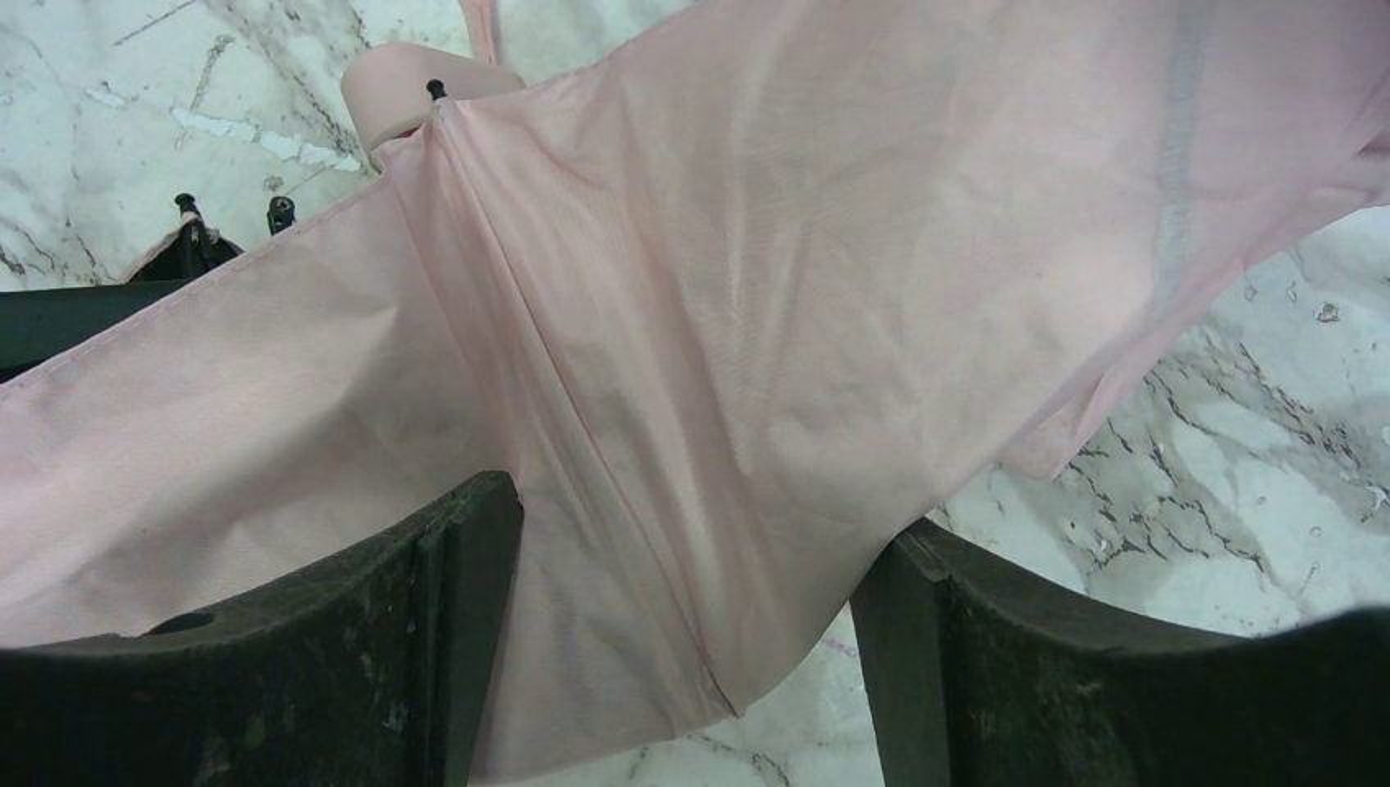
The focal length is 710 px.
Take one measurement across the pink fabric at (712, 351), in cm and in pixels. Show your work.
Physical span ≈ 9.9 cm
Edge pixels: (539, 86), (859, 576)
Span in the image = sqrt((859 - 539)^2 + (576 - 86)^2) = 585 px
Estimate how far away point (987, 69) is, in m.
0.093
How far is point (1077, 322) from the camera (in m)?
0.093
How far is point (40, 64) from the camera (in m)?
0.213
